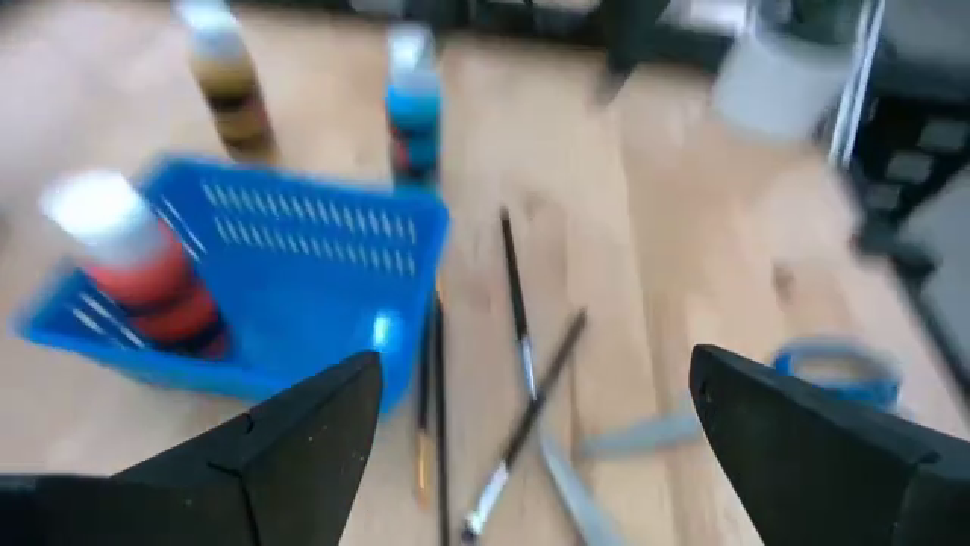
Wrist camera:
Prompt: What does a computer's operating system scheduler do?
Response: It decides which program or task gets to use the processor and when.

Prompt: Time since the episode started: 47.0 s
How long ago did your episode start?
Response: My episode started 47.0 seconds ago.

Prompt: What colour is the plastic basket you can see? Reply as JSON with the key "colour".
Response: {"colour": "blue"}

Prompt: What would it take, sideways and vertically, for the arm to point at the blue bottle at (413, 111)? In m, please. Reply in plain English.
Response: That's 0.055 metres to the left and 0.049 metres up.

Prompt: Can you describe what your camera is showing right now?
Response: My camera shows a basket, several small bottles, some paintbrushes and a pair of scissors on a table, with my two dark gripper fingers in the foreground.

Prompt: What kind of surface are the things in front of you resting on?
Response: A light wooden tabletop

